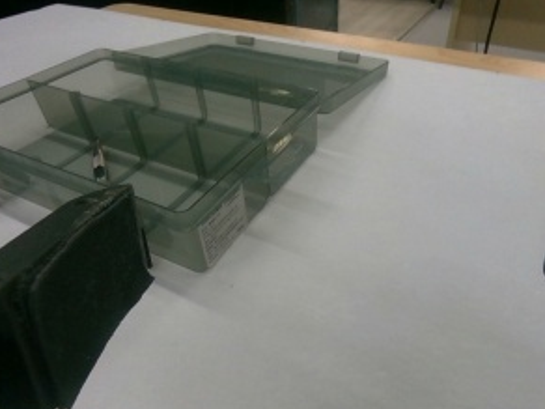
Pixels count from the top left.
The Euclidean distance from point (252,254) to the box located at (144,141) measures 11.3 centimetres.
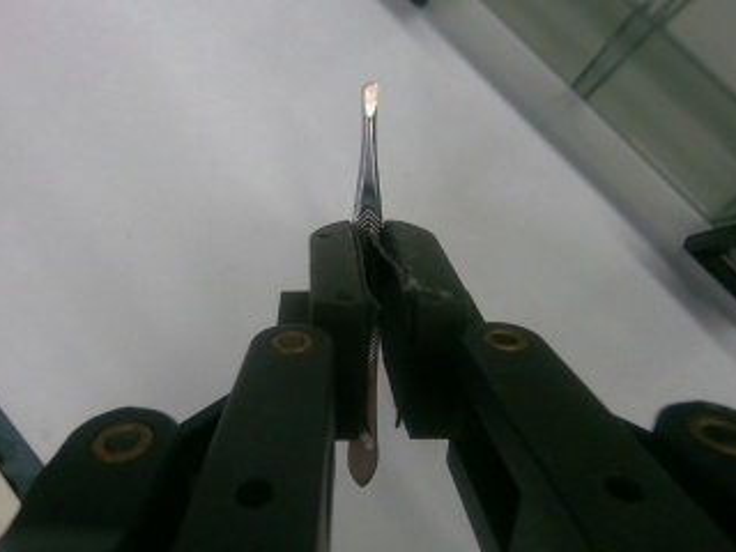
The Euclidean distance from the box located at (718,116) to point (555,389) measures 11.0 centimetres.
